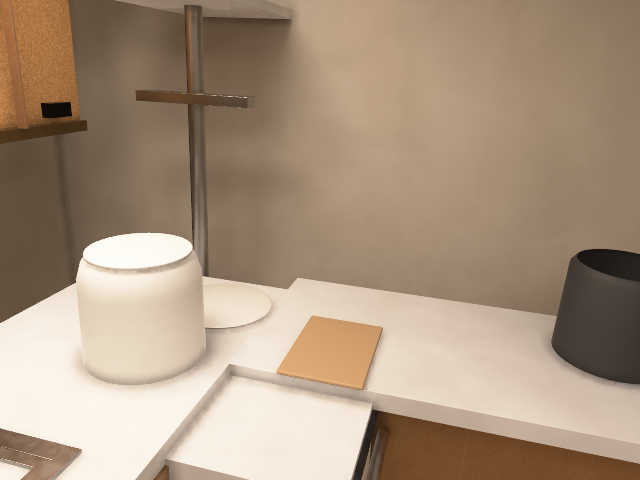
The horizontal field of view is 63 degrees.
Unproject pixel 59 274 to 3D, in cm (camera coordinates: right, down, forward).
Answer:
(-146.6, 19.4, 291.9)

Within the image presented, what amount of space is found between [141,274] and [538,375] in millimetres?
1200

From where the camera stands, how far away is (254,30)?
2332 mm

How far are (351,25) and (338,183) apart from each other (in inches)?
27.18

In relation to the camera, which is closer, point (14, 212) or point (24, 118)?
point (24, 118)

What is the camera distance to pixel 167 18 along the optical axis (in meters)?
2.421

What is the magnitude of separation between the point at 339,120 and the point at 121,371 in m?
1.441

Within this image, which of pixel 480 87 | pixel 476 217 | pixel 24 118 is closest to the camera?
pixel 24 118

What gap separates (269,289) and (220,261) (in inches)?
28.77

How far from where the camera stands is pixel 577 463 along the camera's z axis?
55.83 inches

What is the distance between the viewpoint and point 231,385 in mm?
1526

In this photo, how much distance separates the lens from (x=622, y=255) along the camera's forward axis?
1.755 metres

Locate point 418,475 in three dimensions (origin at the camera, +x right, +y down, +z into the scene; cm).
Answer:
(29.7, 71.1, 156.6)

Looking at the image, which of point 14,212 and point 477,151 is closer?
point 477,151

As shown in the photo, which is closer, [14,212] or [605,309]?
[605,309]

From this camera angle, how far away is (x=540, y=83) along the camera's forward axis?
209.5 cm

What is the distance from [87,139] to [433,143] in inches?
70.22

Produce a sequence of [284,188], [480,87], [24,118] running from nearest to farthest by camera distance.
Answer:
[24,118], [480,87], [284,188]

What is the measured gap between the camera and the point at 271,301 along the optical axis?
196.1 centimetres

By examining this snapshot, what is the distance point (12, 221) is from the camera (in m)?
2.558

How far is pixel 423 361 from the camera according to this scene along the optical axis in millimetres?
1625

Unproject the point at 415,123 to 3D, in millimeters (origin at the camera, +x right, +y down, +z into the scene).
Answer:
(418, -510, 2269)

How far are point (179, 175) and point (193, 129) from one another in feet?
2.229
